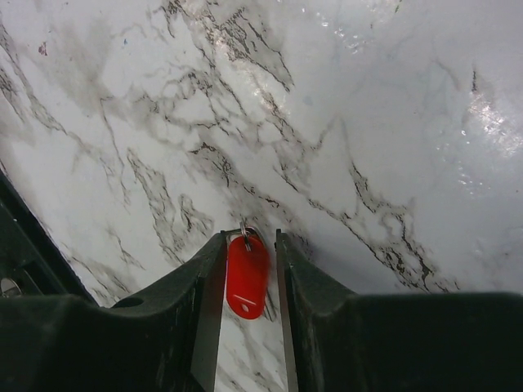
Question: What distance is the red key at x=248, y=267 from the robot's fingertips in mm?
Answer: 17 mm

